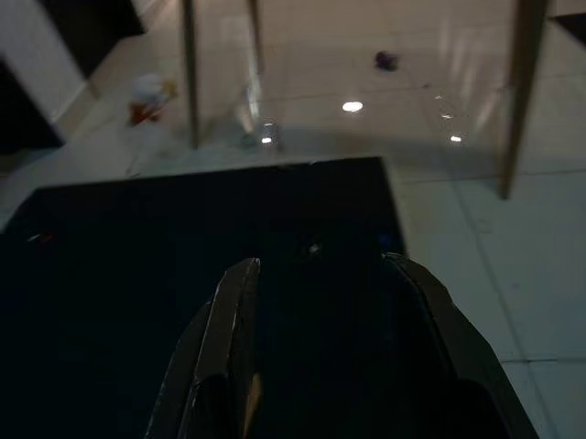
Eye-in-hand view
Prompt: Is pixel 484,305 more distant from the camera than 1600 millimetres?
Response: No.

Prompt: Which one is more distant from the lens: pixel 234,342 or pixel 428,236?
Response: Pixel 428,236.

Prompt: Can you tell me which is farther away, pixel 508,204 or pixel 450,313?
Response: Pixel 508,204.

Prompt: Distance of pixel 522,319 from the lens? Say it as you would aloud.
Response: Eight hundred seventeen millimetres.

Prompt: How far does the camera sit from pixel 168,381? Say it as you would aloud.
Response: Sixty-eight millimetres.

Prompt: Find the real distance, not the image one, between pixel 522,319 and pixel 484,305. Say it as you would aloud.
Response: Seventy-eight millimetres.

Prompt: how far pixel 508,204 from pixel 168,381
Say it as you would aloud.
Response: One thousand one hundred twenty-two millimetres.

Prompt: Compute the norm of the vector from pixel 234,342 to pixel 428,236. Say it as you would aloud.
Response: Nine hundred sixty-two millimetres.

